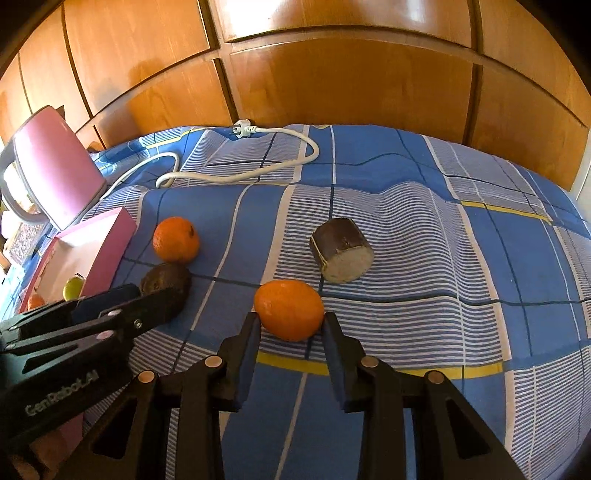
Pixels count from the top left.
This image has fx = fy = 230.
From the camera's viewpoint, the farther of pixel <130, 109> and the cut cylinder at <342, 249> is pixel <130, 109>.
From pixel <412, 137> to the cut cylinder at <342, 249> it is 232 millimetres.
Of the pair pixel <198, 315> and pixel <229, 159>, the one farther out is pixel <229, 159>.
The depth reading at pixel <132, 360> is 120 millimetres.
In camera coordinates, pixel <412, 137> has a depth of 236 millimetres.
